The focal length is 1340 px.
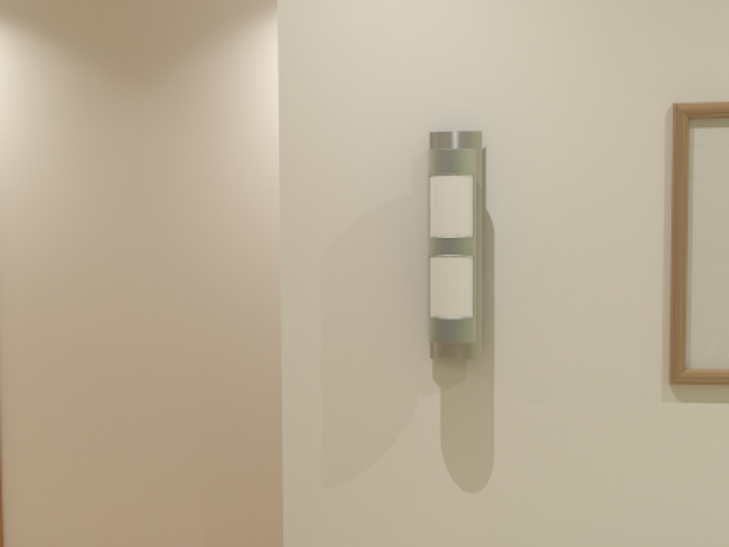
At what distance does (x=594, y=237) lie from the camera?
134 inches

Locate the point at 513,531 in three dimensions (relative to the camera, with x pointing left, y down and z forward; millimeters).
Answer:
(-387, 671, 3472)

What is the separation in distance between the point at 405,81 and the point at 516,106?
29 cm

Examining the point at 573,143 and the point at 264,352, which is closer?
the point at 573,143

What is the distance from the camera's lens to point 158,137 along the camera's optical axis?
697 centimetres

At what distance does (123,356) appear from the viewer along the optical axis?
7.05 meters

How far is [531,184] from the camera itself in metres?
3.44

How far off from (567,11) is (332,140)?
0.68 meters

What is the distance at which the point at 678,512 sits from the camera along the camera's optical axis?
3.39 meters

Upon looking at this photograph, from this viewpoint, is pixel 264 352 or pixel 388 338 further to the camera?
pixel 264 352

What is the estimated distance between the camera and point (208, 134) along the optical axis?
22.7ft

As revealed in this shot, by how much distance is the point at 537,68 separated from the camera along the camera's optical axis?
135 inches

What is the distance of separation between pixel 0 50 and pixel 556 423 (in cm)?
467

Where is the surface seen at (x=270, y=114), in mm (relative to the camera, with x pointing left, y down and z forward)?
(476, -802, 6855)

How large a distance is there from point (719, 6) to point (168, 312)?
420 centimetres

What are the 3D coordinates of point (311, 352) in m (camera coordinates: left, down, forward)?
(0.14, 0.21, 3.56)

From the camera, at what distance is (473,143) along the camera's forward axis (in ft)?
11.2

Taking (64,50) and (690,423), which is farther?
(64,50)

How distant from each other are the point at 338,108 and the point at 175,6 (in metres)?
3.64

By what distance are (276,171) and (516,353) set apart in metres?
3.58

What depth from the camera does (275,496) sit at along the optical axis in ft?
22.7
